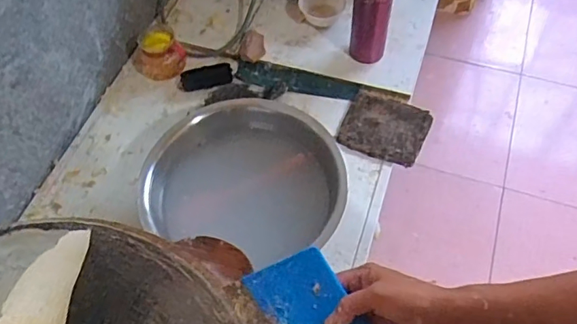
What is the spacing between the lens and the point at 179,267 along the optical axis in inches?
23.13

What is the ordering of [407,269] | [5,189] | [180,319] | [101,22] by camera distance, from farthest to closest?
[407,269], [101,22], [5,189], [180,319]

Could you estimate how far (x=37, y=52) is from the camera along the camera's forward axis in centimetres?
89.7

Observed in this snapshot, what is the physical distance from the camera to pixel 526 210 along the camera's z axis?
5.016 ft

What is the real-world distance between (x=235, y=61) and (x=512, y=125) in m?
1.07

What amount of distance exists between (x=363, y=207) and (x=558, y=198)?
0.91 m

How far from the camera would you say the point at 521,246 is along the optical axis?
1.47 meters

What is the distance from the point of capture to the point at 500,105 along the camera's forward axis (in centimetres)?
176.5

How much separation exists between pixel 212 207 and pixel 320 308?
1.400ft

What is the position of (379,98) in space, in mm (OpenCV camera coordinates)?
(191, -134, 1060)

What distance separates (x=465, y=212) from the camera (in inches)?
60.49

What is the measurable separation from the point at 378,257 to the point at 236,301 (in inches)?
38.72

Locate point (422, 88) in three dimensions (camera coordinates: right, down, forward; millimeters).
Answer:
(465, -257, 1756)

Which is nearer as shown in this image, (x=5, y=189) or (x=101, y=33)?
(x=5, y=189)

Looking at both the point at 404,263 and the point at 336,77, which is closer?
the point at 336,77

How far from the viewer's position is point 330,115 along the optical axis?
105.8 cm

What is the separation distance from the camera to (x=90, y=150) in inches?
40.64

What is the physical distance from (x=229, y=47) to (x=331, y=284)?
2.438 feet

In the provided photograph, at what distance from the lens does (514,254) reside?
145.6 centimetres

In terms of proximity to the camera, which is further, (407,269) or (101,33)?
(407,269)

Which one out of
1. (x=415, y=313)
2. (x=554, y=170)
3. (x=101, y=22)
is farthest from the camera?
(x=554, y=170)

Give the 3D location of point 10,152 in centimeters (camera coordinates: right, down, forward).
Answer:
(-49.6, -1.8, 90.1)

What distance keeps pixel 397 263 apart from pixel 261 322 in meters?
1.00
